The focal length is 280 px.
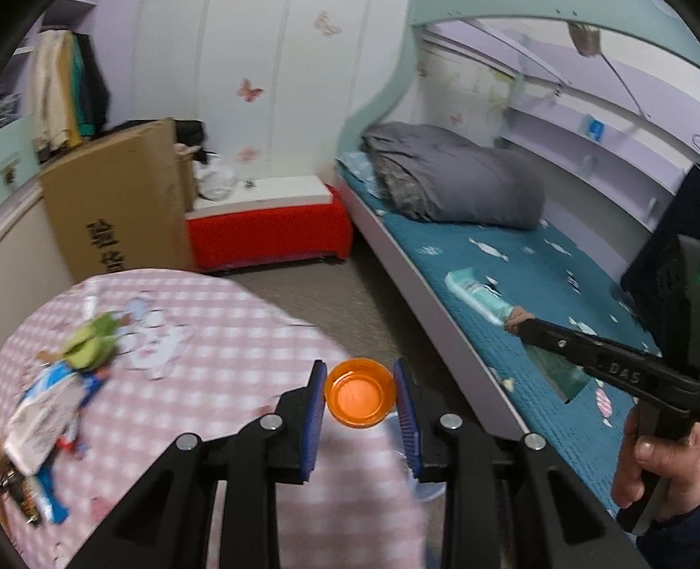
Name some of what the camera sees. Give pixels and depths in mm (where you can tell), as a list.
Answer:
- red bench [269,229]: 1234 mm
- orange plastic cap [361,401]: 112 mm
- pink checked table [219,358]: 223 mm
- teal cover [540,275]: 925 mm
- cardboard box [113,211]
- white carton [45,413]

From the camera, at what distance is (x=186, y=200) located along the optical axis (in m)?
1.03

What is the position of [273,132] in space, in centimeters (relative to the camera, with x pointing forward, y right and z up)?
(126.2, -39.5, 78.3)

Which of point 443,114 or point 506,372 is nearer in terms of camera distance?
point 506,372

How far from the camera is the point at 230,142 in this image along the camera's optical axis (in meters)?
1.22

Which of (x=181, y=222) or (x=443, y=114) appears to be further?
(x=443, y=114)

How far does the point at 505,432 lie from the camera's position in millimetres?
532

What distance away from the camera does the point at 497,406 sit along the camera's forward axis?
56.4 cm

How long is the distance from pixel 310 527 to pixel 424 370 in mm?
999

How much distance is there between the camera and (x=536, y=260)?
1.02m

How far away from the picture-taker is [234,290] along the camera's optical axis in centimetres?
28.9

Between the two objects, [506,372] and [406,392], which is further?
[506,372]

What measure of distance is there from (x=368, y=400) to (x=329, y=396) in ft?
0.06

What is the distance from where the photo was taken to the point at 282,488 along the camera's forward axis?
14.9 centimetres

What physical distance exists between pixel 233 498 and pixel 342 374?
78 mm

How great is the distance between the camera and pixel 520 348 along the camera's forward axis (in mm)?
629

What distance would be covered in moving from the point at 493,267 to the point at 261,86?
1.32 m

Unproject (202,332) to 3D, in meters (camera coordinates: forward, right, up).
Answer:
(0.241, -0.141, -0.045)
